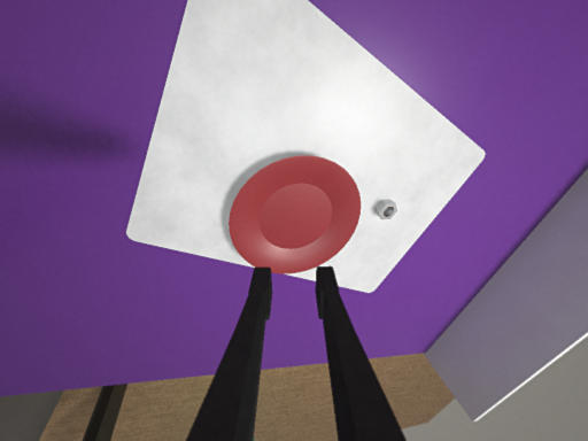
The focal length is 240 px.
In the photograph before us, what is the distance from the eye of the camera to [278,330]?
541 millimetres

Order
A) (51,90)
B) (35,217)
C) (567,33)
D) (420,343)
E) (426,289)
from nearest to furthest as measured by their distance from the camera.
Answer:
(51,90) → (35,217) → (567,33) → (426,289) → (420,343)

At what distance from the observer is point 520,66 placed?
35.9 cm

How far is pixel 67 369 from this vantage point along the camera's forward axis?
1.437 feet

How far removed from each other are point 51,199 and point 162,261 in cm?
15.3

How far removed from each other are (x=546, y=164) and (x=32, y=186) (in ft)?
2.807

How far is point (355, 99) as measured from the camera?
32.1cm

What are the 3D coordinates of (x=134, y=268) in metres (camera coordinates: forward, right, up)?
(0.367, -0.247, -0.074)

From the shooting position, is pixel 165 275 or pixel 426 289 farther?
pixel 426 289

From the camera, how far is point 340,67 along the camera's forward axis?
0.296 meters

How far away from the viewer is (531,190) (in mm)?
516

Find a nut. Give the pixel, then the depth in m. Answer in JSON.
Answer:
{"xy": [388, 211], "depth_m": 0.431}

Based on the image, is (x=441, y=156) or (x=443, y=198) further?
(x=443, y=198)

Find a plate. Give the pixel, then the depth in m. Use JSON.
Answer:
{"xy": [294, 214], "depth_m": 0.386}

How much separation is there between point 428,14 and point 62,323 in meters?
0.694

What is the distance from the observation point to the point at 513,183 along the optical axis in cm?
49.0

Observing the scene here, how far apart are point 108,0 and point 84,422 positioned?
285.3cm

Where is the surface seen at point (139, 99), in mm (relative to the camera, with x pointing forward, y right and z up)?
(262, -171, 134)

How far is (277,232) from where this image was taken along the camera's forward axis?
396mm
